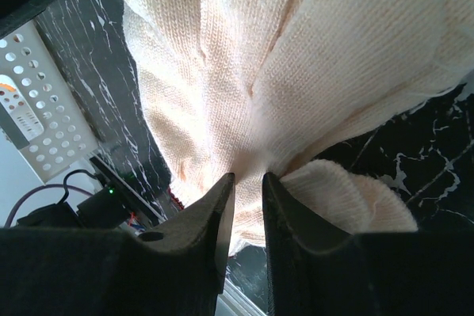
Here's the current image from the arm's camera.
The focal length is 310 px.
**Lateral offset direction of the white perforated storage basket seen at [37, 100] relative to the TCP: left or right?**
The answer is left.

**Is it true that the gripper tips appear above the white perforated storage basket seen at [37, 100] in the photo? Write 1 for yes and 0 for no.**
0.

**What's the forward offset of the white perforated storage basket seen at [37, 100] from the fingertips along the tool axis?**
Roughly 18 centimetres ahead of the tips.

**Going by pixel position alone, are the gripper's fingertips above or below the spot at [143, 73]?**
The gripper's fingertips appear below the spot at [143, 73] in the photo.

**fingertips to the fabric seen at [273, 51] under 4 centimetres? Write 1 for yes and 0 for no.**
0

